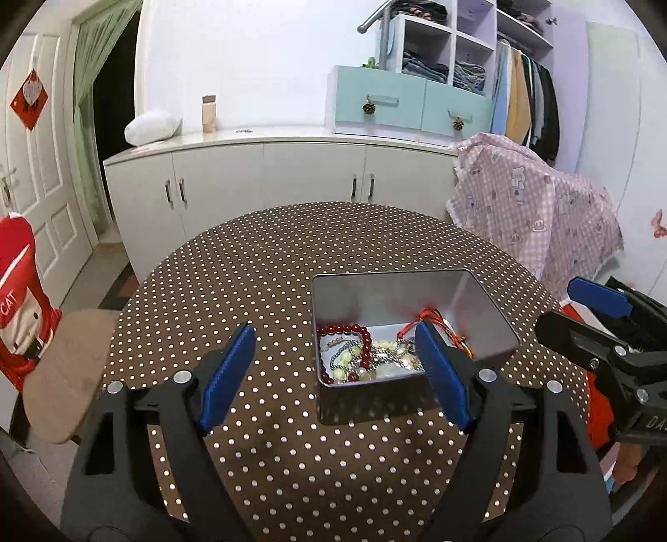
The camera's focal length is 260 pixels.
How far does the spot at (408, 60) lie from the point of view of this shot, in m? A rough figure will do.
0.79 m from the camera.
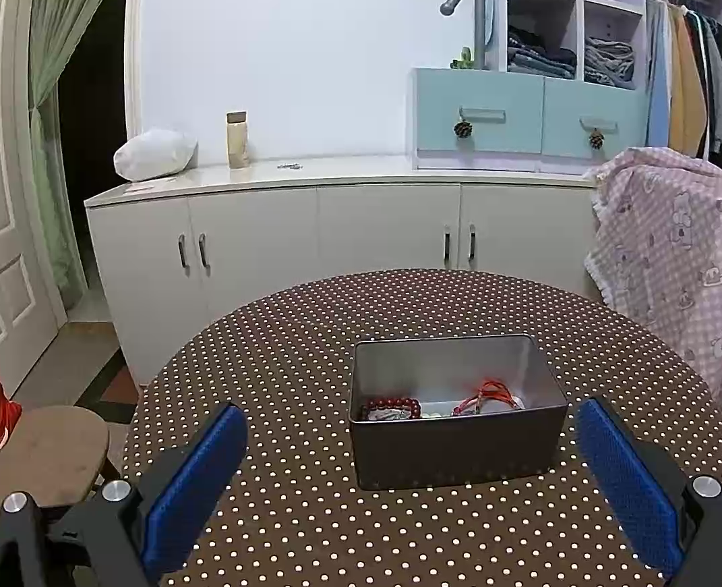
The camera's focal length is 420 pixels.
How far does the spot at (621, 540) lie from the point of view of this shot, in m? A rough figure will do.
0.19 m from the camera.
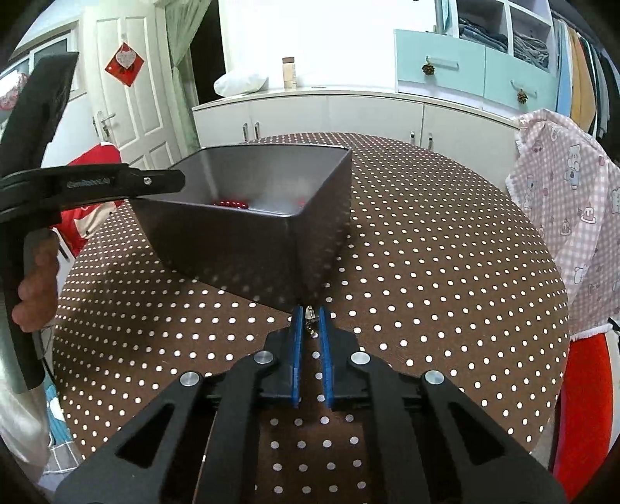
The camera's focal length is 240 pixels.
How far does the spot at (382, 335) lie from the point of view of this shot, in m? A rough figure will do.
0.12 m from the camera.
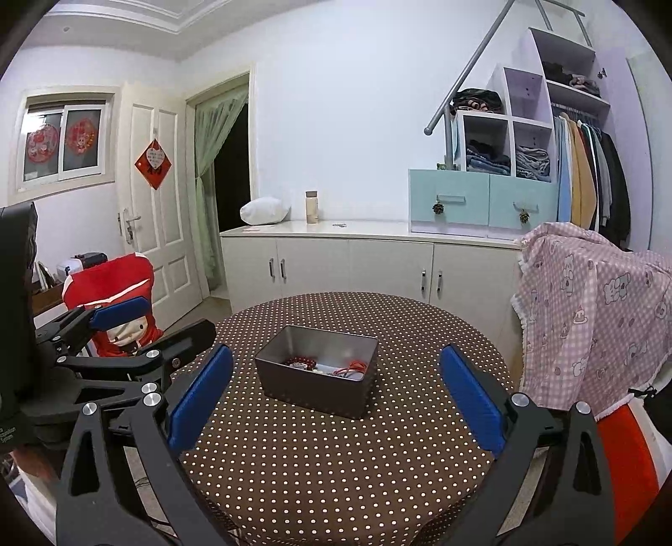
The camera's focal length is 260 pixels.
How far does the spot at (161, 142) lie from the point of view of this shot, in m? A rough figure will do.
1.55 m from the camera.
